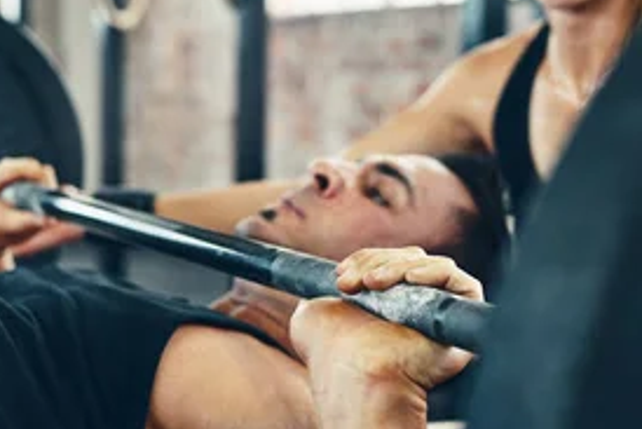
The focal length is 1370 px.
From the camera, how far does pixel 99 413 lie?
1.44m

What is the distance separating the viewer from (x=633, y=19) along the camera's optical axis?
2.15m

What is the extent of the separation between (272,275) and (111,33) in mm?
4354

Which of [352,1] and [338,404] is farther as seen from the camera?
[352,1]

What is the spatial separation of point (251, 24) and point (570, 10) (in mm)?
2495

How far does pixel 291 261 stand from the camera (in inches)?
52.8

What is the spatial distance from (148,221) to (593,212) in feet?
3.85

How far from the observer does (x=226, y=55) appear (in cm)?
652

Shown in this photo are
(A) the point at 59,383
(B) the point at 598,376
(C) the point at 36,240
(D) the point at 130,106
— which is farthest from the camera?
(D) the point at 130,106

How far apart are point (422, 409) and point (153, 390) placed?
45 centimetres

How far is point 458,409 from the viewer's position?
2.32 metres

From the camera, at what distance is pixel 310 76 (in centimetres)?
610

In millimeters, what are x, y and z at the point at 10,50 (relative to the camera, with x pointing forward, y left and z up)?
(2666, 600, 316)

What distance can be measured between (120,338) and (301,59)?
4759mm

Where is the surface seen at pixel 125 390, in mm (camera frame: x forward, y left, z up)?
(1461, 210, -188)

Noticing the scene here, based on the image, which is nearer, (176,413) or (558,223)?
(558,223)

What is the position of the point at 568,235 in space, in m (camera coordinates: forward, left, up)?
(0.62, -0.11, -0.01)

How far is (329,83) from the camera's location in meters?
5.97

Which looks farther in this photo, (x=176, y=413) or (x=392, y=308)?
(x=176, y=413)

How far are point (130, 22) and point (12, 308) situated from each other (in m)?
3.82

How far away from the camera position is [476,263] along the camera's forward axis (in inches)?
73.2

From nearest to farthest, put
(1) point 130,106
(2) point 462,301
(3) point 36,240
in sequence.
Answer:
(2) point 462,301
(3) point 36,240
(1) point 130,106

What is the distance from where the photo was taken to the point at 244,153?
467 cm
